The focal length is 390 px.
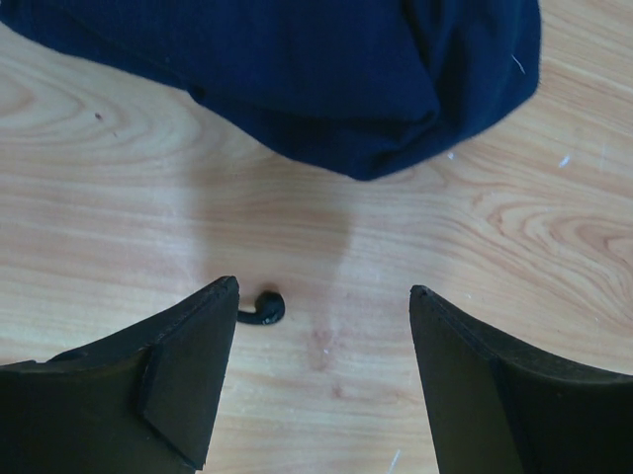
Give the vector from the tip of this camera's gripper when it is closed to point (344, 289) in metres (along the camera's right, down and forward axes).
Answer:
(0.012, 0.007, 0.050)

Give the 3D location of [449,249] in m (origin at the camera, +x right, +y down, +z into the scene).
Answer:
(0.067, 0.005, 0.203)

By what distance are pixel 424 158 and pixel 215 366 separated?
0.104 metres

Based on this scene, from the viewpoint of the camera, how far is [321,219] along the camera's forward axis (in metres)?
0.188

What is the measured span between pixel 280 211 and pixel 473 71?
0.326ft

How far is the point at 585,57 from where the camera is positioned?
0.188m

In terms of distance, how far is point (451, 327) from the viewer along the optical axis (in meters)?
0.098

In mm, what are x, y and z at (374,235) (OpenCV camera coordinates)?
(26, -3, 194)

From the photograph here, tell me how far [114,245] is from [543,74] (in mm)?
220

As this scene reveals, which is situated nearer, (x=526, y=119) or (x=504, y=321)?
(x=526, y=119)

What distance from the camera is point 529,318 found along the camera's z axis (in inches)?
8.75

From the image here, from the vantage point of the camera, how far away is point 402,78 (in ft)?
0.404

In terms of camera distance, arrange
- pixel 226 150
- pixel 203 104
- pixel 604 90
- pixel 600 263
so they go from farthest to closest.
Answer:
pixel 600 263 > pixel 604 90 > pixel 226 150 > pixel 203 104

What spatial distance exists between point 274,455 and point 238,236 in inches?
5.12

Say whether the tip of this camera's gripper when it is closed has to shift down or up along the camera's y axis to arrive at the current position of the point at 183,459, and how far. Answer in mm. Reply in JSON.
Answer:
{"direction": "down", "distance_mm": 37}

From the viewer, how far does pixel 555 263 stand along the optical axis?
0.707 feet

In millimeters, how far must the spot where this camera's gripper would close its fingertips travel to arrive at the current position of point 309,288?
47

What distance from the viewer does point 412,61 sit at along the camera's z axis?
0.121 m

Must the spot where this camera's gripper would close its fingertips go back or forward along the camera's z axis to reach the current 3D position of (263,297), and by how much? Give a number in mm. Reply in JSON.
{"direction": "forward", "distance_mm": 40}

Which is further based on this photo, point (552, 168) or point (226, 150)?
point (552, 168)

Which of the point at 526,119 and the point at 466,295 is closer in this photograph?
the point at 526,119

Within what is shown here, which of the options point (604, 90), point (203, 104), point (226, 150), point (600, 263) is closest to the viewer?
point (203, 104)

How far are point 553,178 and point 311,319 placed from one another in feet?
0.484

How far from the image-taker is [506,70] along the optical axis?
0.433 ft

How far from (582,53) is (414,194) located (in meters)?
0.107

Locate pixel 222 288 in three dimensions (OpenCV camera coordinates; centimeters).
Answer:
(-3.3, 1.6, 12.9)

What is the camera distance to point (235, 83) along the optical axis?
121mm
